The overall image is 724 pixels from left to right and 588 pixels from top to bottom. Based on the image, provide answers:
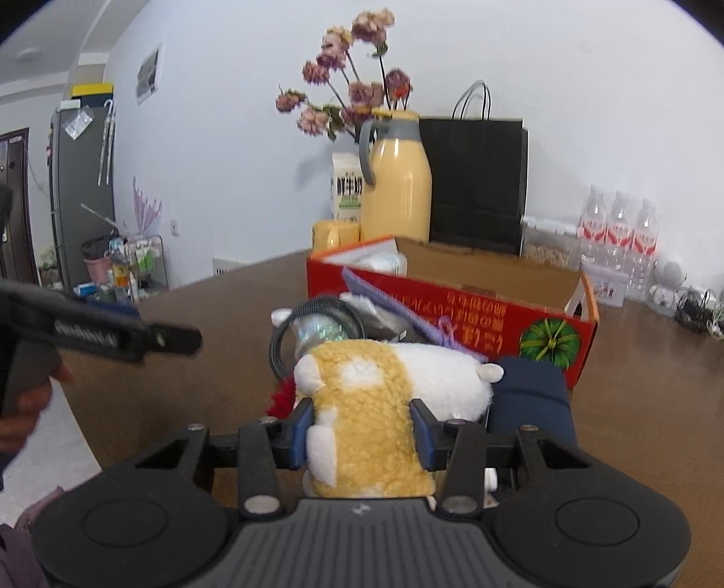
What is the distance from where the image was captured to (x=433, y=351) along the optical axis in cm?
17.3

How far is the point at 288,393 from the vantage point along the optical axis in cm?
22.5

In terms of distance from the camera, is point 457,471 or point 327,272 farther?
point 327,272

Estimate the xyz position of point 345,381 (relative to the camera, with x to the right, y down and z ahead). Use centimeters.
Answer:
(-0.7, 2.2, 13.6)

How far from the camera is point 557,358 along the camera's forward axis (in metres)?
0.274

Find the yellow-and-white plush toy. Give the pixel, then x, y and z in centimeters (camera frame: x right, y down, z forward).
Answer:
(376, 398), at (0.5, 2.9, 13.2)

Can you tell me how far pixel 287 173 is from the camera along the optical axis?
1022mm

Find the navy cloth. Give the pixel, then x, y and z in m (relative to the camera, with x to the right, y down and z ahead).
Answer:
(530,394), at (0.122, 0.050, 0.222)

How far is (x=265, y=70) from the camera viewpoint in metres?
0.919

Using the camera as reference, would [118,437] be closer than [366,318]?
Yes

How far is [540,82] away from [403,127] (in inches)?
14.77

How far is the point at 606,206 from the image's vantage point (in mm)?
550

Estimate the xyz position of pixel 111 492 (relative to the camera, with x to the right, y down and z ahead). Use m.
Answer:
(-0.052, 0.034, 0.048)

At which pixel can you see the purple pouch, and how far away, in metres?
(390, 304), 0.277 metres

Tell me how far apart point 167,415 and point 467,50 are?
3.043 feet

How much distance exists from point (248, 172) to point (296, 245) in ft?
1.212

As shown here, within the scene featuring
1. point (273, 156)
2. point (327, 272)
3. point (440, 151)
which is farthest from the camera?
point (273, 156)

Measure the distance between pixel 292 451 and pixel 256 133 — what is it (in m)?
1.255

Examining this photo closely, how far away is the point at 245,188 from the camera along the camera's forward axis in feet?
3.782

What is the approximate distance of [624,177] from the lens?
51.4 cm
